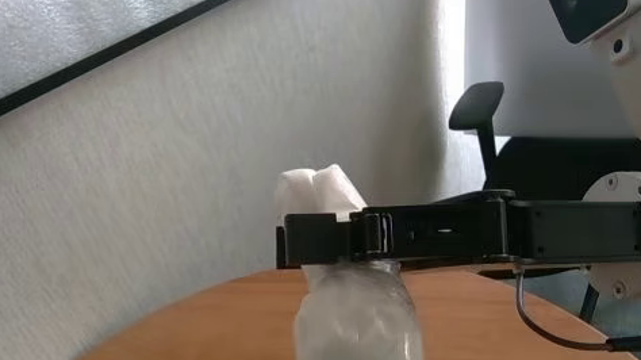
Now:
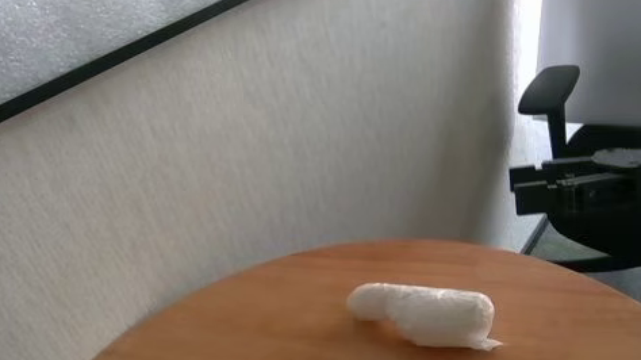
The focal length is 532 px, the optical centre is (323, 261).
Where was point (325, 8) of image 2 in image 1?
[252, 34]
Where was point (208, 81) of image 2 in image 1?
[135, 110]
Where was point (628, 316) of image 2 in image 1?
[553, 323]
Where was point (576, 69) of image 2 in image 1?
[501, 85]
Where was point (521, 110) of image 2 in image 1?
[452, 126]
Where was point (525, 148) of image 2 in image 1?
[459, 161]
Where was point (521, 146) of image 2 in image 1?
[455, 160]
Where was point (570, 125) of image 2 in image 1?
[498, 138]
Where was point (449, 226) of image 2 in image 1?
hidden
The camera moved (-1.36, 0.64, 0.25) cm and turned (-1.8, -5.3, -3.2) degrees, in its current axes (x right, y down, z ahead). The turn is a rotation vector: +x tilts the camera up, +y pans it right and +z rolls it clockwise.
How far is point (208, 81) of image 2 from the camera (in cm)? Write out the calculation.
Match in image 1: (135, 110)
Lens distortion: small
With the camera's turn undone = (135, 110) rotated by (1.8, 5.3, 3.2) degrees = (196, 87)
Shift in x = 196 - 208 = -12 px
Pixels from centre = 196 - 323 = -127 px
Depth = (focal length * move right - pixels from centre * move ahead) / shift = (532 * (-1.36) - (-127) * 0.25) / (-12) = (-723.52 - (-31.75)) / (-12) = -691.77 / (-12) = 57.6 cm
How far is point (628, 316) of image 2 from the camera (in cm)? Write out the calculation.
Match in image 1: (553, 323)
Lens distortion: small
With the camera's turn undone = (553, 323) rotated by (1.8, 5.3, 3.2) degrees = (609, 323)
Shift in x = 609 - 628 = -19 px
Pixels from centre = 609 - 323 = 286 px
Depth = (focal length * move right - pixels from centre * move ahead) / shift = (532 * (-1.36) - 286 * 0.25) / (-19) = (-723.52 - 71.5) / (-19) = -795.02 / (-19) = 41.8 cm
